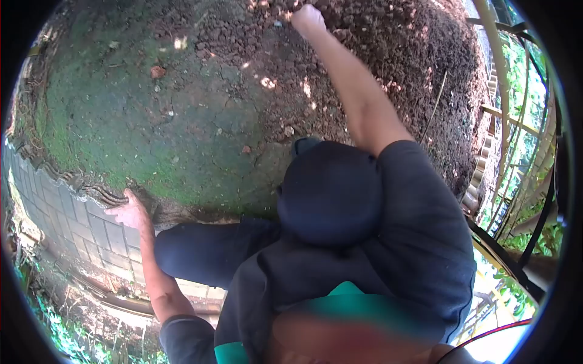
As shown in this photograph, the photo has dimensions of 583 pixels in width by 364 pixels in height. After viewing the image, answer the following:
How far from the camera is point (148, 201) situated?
1.441 ft

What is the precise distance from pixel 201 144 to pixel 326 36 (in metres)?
0.363

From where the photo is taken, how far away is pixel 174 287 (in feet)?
0.913

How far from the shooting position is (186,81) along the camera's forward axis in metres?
0.359

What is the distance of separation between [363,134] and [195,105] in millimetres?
354

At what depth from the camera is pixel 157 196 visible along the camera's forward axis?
1.471 ft

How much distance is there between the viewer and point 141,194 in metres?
0.430

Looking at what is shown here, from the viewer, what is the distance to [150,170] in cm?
40.9

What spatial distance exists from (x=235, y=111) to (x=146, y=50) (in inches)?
12.04

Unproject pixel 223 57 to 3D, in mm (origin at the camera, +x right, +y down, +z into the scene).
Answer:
(-153, -300, 371)

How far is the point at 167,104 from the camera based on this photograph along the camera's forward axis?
0.349m

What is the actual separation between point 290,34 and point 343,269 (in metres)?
0.513

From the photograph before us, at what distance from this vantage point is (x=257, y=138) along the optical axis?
468mm

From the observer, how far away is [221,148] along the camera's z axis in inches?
17.22

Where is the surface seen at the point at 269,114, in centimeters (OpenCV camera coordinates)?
(-3.9, -16.8, 46.8)

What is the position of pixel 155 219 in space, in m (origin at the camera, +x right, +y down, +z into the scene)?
(-0.354, 0.112, 0.414)
